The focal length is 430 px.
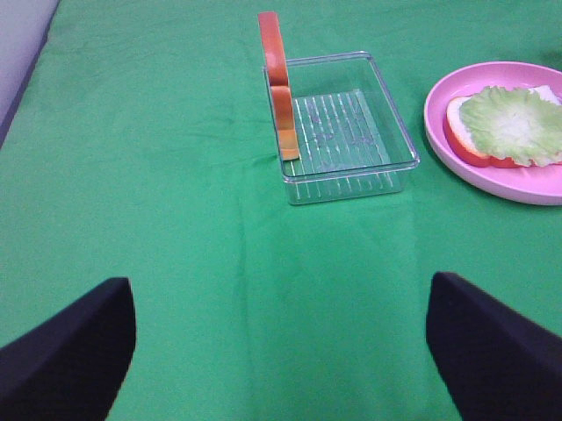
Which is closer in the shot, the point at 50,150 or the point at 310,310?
the point at 310,310

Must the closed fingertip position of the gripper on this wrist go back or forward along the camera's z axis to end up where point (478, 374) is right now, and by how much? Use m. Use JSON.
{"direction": "back", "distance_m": 0.026}

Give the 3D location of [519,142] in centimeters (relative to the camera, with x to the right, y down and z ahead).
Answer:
(24.6, -5.0, 44.9)

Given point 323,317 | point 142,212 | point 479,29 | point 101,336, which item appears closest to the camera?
point 101,336

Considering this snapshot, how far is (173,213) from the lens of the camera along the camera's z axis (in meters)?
0.448

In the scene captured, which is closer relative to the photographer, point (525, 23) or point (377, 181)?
point (377, 181)

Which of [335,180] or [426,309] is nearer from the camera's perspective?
[426,309]

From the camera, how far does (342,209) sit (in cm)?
44.1

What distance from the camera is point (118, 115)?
550 mm

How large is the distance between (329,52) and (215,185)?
0.279m

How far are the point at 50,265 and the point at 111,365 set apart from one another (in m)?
0.359

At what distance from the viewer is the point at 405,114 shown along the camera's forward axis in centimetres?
52.5

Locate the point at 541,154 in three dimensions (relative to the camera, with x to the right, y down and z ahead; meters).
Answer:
(0.263, -0.037, 0.439)

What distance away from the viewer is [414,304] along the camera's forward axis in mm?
373

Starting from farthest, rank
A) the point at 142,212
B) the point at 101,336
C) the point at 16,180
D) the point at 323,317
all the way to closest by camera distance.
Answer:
1. the point at 16,180
2. the point at 142,212
3. the point at 323,317
4. the point at 101,336

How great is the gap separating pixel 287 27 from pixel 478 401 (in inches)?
25.10

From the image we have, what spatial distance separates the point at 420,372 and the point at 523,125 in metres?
0.285

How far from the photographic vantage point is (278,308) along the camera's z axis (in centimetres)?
37.7

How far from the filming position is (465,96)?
0.511 meters

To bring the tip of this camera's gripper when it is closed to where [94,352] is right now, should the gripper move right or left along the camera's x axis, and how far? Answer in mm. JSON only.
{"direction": "left", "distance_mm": 41}

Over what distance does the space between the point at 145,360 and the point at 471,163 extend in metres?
0.367

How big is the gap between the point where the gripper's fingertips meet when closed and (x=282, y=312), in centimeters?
26.4

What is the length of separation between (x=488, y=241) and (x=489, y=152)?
0.318 ft

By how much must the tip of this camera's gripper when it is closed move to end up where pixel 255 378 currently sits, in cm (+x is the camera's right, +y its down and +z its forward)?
(-1.9, 11.5, 22.1)

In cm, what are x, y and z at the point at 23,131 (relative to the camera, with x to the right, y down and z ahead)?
(-31.5, -7.4, 53.8)

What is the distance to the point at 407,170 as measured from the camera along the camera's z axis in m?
0.425

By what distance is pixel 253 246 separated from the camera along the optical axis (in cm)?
41.7
